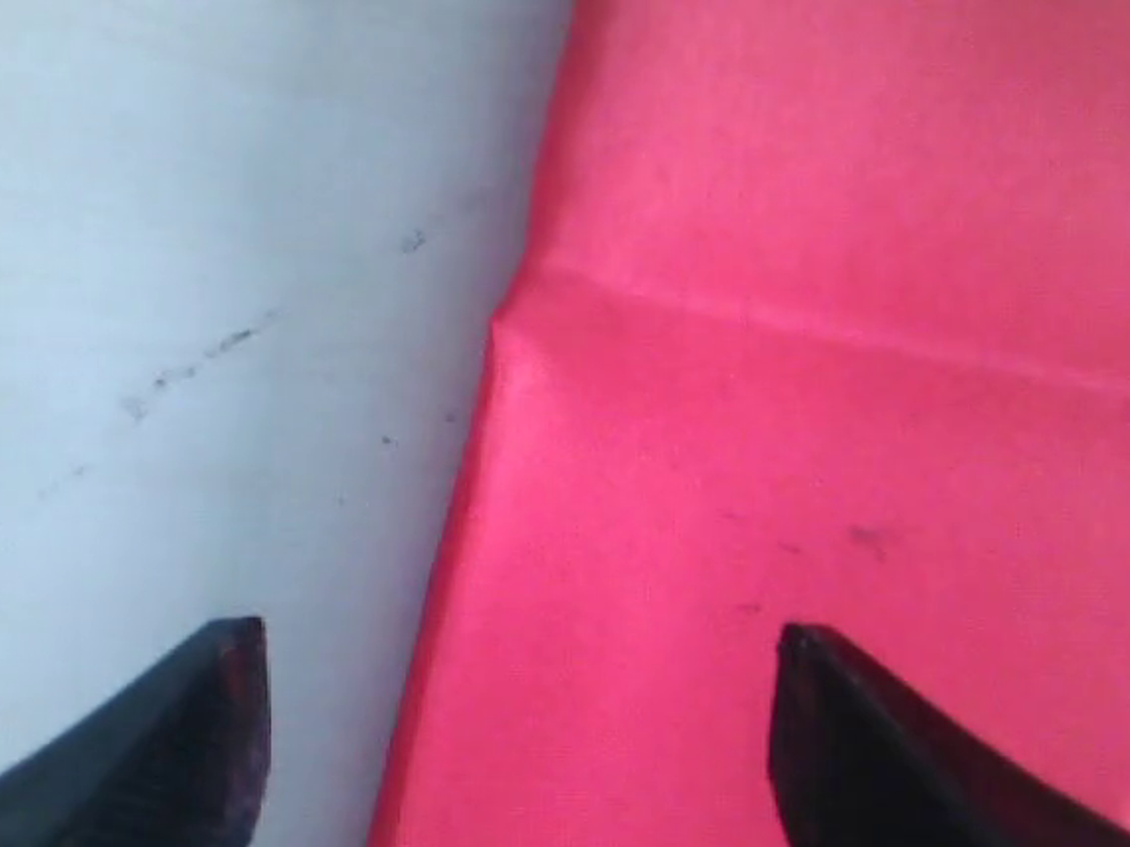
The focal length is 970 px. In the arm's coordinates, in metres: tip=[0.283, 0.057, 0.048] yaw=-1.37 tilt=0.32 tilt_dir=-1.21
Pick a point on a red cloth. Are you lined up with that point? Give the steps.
Red cloth: at (784, 394)
Going straight down, the gripper lands at: (423, 510)
Offset right in the image ~ 0.074 m
Offset up in the image ~ 0.016 m
Image right, in the arm's axes = (cos(yaw), sin(yaw)) = (cos(-1.37), sin(-1.37)) = (0.199, -0.980)
Image up, in the arm's axes = (-sin(yaw), cos(yaw)) = (0.980, 0.199)
Move = offset right * image right + offset up * image up = 0.074 * (0.199, -0.980) + 0.016 * (0.980, 0.199) = (0.030, -0.069) m
New position = tip + move = (0.283, 0.057) + (0.030, -0.069) = (0.313, -0.012) m
Distance to move = sqrt(0.030**2 + (-0.069)**2) = 0.075 m
Lined up (within 0.02 m)? 0.075 >= 0.02, so no
